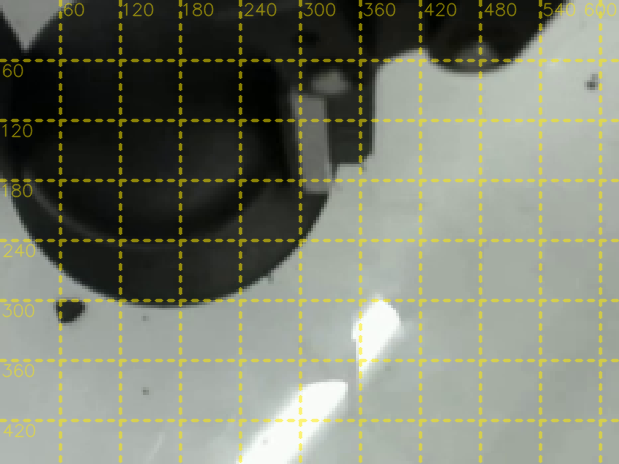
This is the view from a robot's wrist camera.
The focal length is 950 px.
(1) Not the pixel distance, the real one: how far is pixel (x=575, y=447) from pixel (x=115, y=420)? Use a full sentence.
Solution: Between pixel (x=575, y=447) and pixel (x=115, y=420), the distance is 9.7 cm.
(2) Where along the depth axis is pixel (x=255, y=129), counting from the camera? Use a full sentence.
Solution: In camera coordinates, pixel (x=255, y=129) has a depth of 14.6 cm.
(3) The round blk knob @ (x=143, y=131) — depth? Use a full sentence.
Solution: The camera depth at the round blk knob @ (x=143, y=131) is 14.4 cm.
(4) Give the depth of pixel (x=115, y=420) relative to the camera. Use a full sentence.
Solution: In this image, the depth of pixel (x=115, y=420) is roughly 19.1 cm.
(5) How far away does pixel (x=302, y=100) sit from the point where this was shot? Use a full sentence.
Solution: The distance from the camera to pixel (x=302, y=100) is 13.4 cm.
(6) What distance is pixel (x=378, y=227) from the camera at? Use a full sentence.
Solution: Looking through the camera, pixel (x=378, y=227) is about 20.7 cm away.
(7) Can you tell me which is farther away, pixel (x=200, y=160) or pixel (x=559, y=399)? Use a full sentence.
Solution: Of pixel (x=200, y=160) and pixel (x=559, y=399), the one with the larger depth is pixel (x=559, y=399).
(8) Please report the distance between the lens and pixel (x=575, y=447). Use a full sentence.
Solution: In camera coordinates, pixel (x=575, y=447) has a depth of 20.1 cm.
